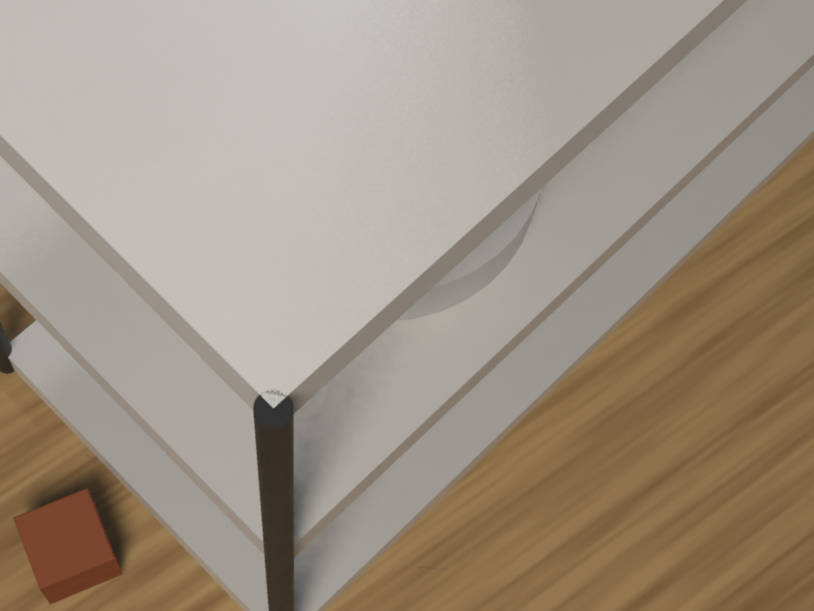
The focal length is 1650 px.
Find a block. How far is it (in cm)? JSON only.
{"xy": [67, 546], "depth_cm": 62.6}
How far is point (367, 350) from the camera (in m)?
0.52
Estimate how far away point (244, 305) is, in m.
0.36
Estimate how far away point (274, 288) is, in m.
0.37
